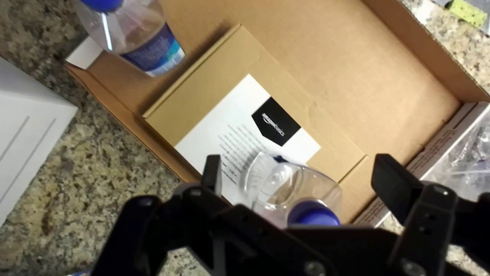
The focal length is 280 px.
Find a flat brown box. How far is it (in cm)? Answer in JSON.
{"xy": [214, 87], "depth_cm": 33.6}
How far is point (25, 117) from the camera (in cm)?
27.8
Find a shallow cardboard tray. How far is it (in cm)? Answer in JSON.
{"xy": [344, 58], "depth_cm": 37.0}
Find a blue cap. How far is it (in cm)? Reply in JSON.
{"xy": [312, 214], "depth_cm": 16.8}
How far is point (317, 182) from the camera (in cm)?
35.0
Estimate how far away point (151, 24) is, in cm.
22.7
